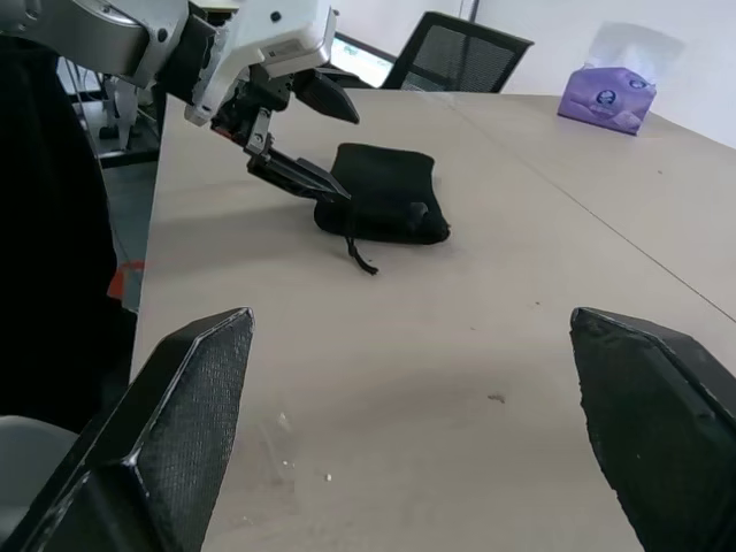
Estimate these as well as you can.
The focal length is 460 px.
Depth reading at the point at (x=642, y=115) (inches)?
25.6 inches
In this picture, how far from the camera is the point at (x=616, y=90) (inches)?
25.5 inches
From the camera, how far is the point at (x=179, y=70) (inches)?
10.4 inches
how far away is the point at (x=351, y=147) from the point at (x=179, y=70)
(Unit: inches)
8.0 inches
Does the point at (x=713, y=385) fall at a range of less than 1.8 inches from the camera? (Y/N)
N
What is the depth value of the point at (x=351, y=147) (inches)?
17.4 inches
In this picture, how far from the camera is the point at (x=547, y=185) (inches)?
18.5 inches
